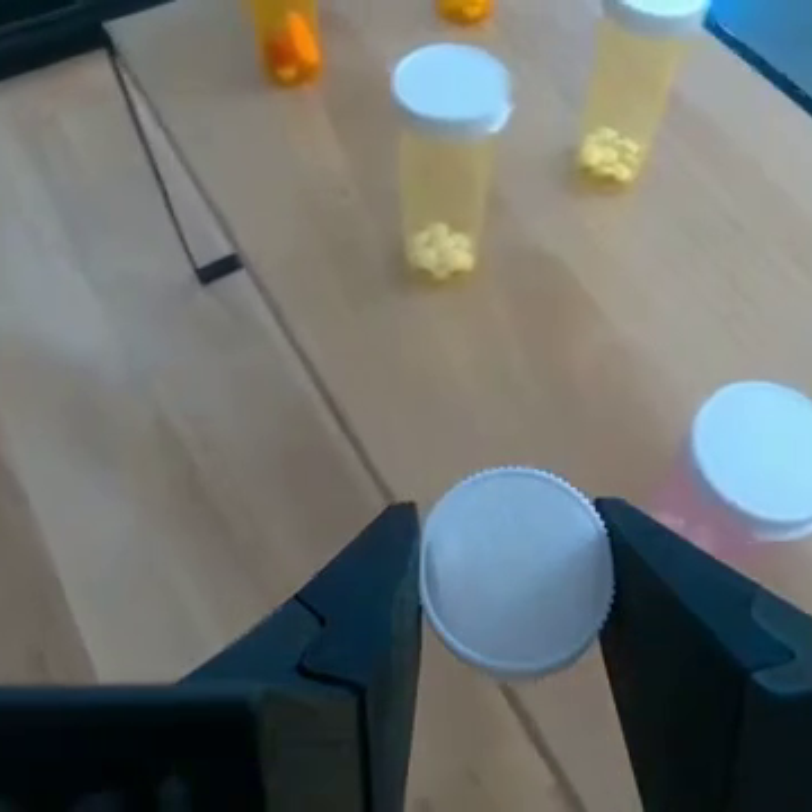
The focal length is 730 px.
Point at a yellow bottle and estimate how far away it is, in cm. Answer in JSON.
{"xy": [449, 77], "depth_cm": 16.4}
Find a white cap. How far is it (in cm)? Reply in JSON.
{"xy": [513, 533], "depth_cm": 9.4}
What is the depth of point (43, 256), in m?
0.398
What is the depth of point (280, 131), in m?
0.242
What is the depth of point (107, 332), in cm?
37.5
